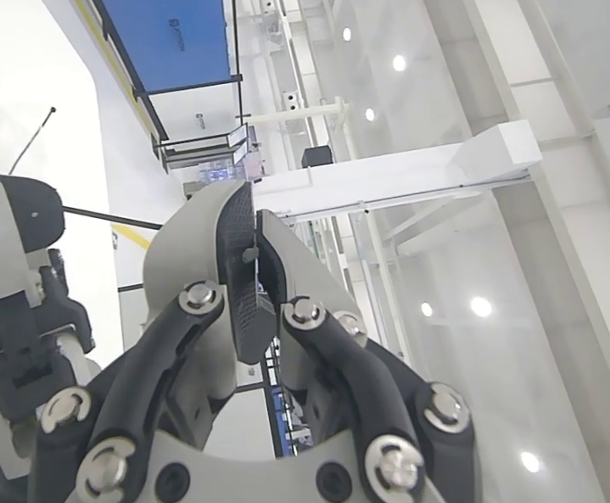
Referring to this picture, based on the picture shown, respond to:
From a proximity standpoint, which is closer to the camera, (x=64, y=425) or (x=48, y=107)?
(x=64, y=425)

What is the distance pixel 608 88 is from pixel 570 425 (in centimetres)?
224.9

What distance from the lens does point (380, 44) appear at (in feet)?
13.736

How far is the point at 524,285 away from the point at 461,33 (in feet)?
6.938

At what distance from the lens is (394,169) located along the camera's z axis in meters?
3.093

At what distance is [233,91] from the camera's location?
11.710 ft

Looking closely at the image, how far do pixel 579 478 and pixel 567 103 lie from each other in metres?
2.558

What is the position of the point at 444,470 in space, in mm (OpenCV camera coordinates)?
(22, 35, 69)

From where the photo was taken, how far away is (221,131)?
427.8 cm

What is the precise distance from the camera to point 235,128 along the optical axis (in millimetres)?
4316

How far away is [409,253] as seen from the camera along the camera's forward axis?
4.727m

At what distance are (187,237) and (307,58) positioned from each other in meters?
5.674

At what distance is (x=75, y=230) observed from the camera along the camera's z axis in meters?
0.497

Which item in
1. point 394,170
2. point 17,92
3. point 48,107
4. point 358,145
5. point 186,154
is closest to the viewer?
point 17,92

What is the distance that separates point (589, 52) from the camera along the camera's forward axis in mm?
2443

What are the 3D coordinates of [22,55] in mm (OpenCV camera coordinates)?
(-345, -239, 403)

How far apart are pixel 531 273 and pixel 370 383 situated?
11.368 feet

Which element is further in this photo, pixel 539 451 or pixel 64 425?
pixel 539 451

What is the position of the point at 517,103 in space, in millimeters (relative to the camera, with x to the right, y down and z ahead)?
(1384, -986, 2635)

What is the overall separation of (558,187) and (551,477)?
87.42 inches

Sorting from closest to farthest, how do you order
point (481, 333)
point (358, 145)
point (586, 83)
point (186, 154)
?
point (586, 83), point (481, 333), point (186, 154), point (358, 145)

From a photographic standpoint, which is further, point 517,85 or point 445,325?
point 445,325

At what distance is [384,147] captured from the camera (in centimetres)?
460.3
